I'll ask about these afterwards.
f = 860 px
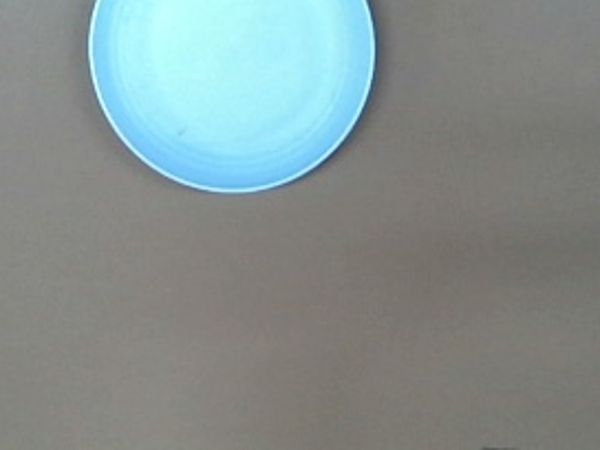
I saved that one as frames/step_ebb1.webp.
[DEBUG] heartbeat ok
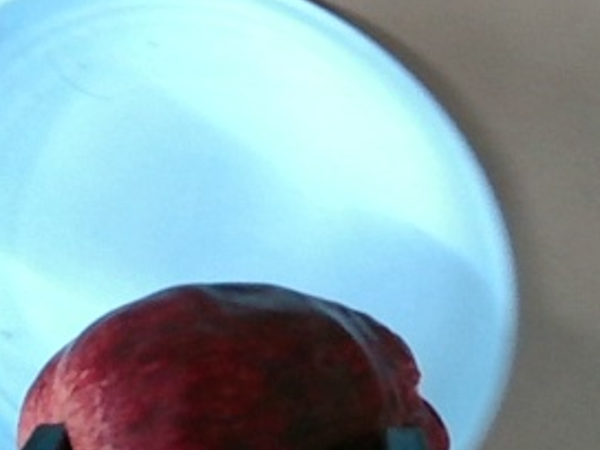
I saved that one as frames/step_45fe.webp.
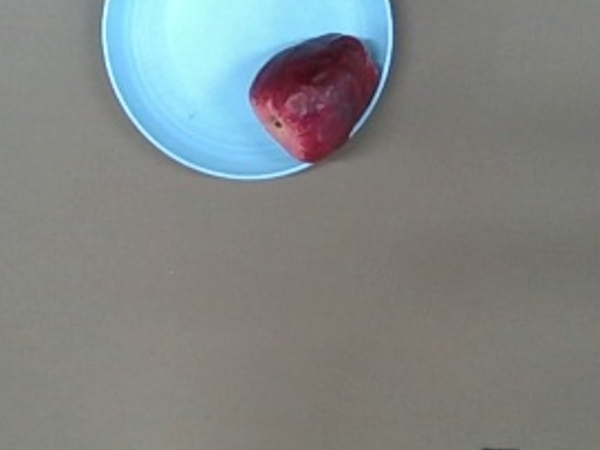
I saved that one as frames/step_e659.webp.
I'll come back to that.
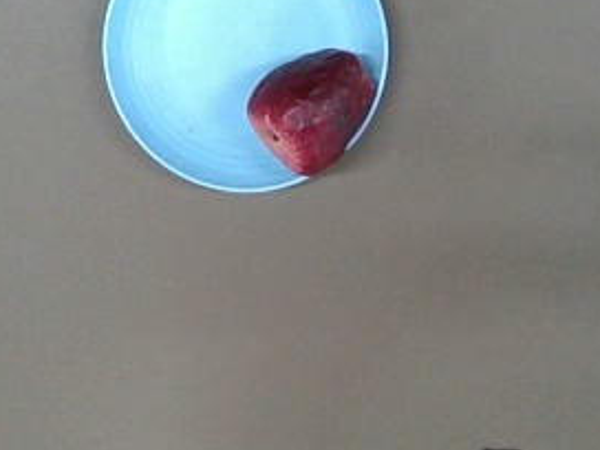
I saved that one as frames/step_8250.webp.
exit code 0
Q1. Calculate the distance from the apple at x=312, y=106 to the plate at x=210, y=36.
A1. 10.3 cm

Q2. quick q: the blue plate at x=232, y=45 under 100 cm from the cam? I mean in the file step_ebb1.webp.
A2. yes

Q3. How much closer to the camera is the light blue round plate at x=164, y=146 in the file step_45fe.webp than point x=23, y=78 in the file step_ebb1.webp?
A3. 35.8 cm

